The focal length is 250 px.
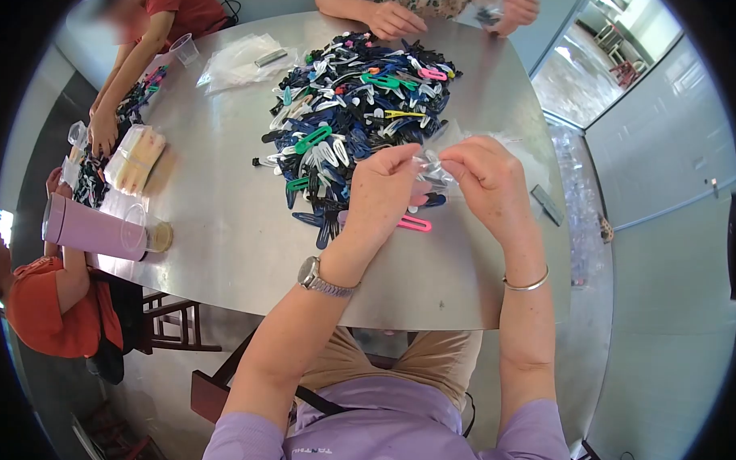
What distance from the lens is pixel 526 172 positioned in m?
0.327

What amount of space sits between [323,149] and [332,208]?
0.277ft

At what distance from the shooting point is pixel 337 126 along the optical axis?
1.083ft

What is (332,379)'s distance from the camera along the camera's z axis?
41.2 cm

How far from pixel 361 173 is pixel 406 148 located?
0.206ft

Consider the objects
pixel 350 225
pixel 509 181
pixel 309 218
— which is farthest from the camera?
pixel 309 218

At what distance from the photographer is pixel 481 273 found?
352 mm

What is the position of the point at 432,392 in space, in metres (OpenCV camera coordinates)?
(0.114, 0.287, 0.358)

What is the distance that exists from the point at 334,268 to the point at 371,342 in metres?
0.907

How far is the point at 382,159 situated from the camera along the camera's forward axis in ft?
0.796

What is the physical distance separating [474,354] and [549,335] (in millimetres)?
262

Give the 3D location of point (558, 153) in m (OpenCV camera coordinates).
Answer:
(0.637, -0.269, 0.618)

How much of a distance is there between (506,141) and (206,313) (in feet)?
4.649

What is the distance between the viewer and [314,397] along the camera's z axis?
0.357 meters

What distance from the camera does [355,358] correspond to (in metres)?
0.457

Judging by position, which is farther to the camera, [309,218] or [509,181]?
[309,218]

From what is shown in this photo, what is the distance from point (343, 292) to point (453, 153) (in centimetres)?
18.0

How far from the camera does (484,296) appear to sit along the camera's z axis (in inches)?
13.55

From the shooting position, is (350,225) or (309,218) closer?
(350,225)

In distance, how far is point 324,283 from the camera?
0.231 meters

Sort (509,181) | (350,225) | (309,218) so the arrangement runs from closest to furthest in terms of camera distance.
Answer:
(509,181), (350,225), (309,218)

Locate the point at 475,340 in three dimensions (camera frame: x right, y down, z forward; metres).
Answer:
(0.225, 0.230, 0.444)
